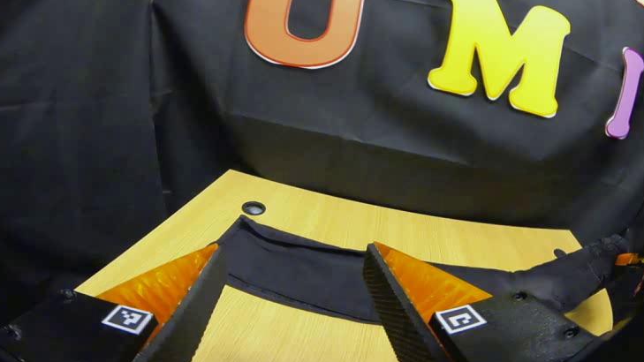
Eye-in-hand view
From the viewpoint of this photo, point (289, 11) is 51.8cm away.
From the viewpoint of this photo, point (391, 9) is 48.5cm away.
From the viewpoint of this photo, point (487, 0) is 41.5cm away.
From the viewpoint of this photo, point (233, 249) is 47.3cm away.
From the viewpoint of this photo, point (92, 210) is 62.3cm away.
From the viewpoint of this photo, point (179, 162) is 76.2cm away.
